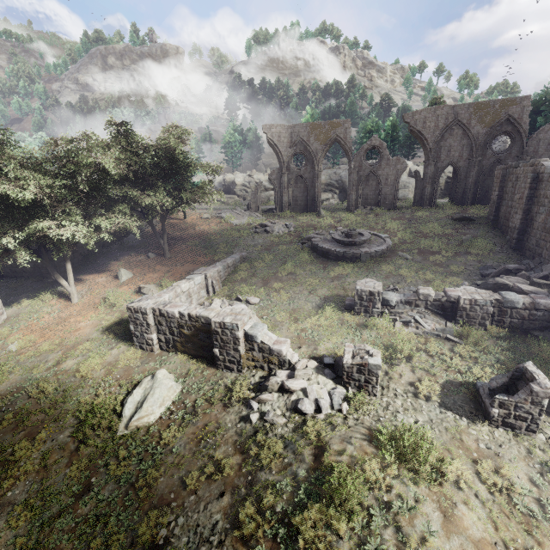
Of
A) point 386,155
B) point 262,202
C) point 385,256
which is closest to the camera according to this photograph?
point 385,256

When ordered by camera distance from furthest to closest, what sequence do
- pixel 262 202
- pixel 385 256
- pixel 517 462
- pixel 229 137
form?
pixel 229 137 > pixel 262 202 > pixel 385 256 > pixel 517 462

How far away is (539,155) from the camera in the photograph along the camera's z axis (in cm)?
2589

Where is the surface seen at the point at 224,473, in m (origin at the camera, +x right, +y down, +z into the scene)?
(-1.47, 5.78, 8.02)

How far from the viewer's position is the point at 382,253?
66.8 ft

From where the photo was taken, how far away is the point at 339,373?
1066 cm

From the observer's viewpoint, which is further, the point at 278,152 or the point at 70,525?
the point at 278,152

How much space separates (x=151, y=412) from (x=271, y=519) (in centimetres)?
575

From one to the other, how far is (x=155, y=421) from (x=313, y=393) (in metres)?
5.92

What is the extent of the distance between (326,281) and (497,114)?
82.1 ft

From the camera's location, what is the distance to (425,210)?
28.7 meters

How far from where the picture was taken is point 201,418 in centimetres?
998

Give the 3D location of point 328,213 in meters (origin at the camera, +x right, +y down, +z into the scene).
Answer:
(6.07, -6.94, 31.08)

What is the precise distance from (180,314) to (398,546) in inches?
403

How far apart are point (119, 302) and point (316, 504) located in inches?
627

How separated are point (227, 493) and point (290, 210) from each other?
98.1 feet

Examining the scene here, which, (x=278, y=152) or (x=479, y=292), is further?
(x=278, y=152)

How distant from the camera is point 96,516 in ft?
24.9

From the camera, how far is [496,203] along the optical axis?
22672mm

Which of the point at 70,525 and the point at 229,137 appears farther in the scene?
the point at 229,137

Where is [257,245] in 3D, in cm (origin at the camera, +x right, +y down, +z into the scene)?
(-157, -264, 2450)

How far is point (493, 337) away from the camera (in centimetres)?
1224

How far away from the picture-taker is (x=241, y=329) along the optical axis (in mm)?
11258
